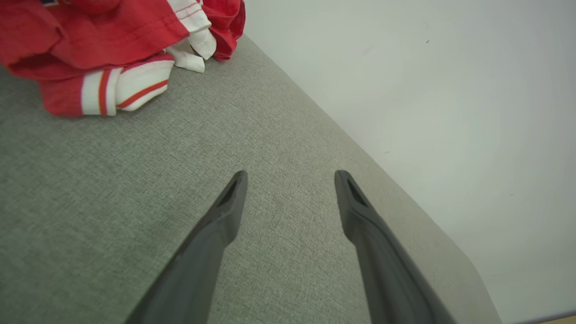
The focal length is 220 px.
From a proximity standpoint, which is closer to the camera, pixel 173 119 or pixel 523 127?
pixel 173 119

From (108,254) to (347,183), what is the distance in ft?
0.405

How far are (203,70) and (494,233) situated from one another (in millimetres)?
1004

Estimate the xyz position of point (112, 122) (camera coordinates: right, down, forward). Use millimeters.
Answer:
(-112, -31, 135)

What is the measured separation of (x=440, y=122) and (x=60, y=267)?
71.6 cm

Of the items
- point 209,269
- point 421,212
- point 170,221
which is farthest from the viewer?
point 421,212

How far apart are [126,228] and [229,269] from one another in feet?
0.209

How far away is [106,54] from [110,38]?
0.063 ft

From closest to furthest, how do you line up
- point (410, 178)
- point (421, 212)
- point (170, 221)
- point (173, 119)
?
point (170, 221), point (173, 119), point (421, 212), point (410, 178)

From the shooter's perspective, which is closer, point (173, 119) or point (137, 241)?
point (137, 241)

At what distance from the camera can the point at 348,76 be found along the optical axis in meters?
0.543

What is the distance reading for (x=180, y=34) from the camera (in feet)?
0.511

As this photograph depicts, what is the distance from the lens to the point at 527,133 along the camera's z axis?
1.752 feet

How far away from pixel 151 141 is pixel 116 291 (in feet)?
0.299

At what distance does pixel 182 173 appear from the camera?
0.148 m

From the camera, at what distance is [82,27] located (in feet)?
0.381

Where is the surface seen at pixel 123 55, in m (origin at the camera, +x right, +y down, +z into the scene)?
(-0.104, -0.074, 0.133)

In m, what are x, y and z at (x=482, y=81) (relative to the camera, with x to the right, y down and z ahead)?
(0.468, -0.217, 0.495)

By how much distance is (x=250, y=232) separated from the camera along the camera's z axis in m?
0.158

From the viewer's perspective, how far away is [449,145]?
590 millimetres

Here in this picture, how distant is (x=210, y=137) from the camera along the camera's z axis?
0.582 ft

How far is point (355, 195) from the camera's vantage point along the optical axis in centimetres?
9.0
